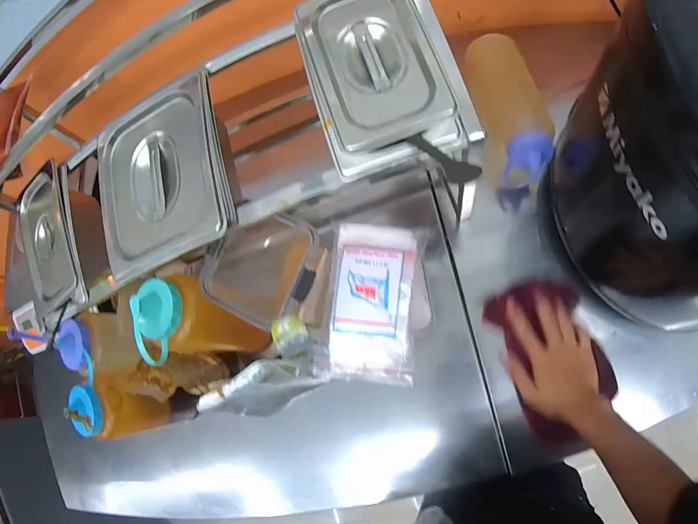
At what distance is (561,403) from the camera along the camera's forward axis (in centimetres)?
41.8

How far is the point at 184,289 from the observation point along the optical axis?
15.25 inches

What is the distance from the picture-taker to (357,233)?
40.1 cm

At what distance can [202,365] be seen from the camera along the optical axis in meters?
0.448

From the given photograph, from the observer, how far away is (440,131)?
0.312m

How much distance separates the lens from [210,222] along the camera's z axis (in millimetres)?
343

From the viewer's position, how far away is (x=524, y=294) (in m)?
0.457

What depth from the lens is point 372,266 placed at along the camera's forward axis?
15.03 inches
